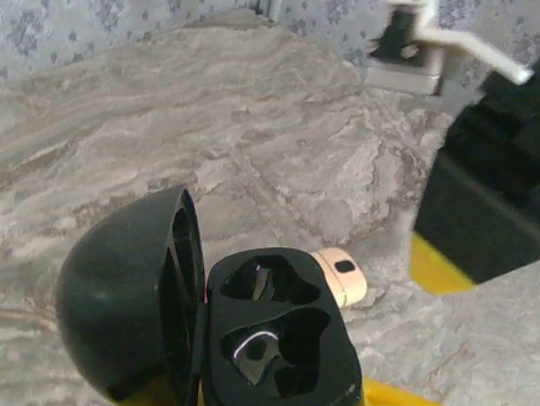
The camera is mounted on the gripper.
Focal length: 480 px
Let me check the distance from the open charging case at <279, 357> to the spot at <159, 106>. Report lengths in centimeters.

About 50.6 centimeters

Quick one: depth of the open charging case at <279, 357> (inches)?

About 2.8 inches

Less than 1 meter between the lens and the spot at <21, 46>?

Yes

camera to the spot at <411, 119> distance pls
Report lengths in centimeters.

About 64.2 centimeters

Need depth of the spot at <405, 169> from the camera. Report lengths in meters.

About 0.557 meters

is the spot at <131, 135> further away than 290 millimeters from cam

Yes

